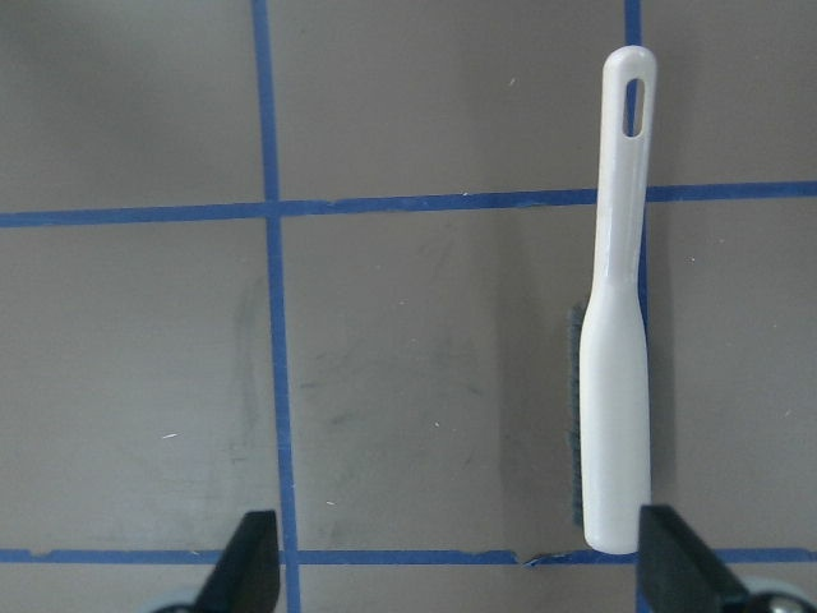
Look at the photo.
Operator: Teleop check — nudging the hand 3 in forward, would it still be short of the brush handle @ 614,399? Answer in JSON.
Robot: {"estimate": true}
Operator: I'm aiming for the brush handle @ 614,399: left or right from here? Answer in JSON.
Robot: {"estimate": "right"}
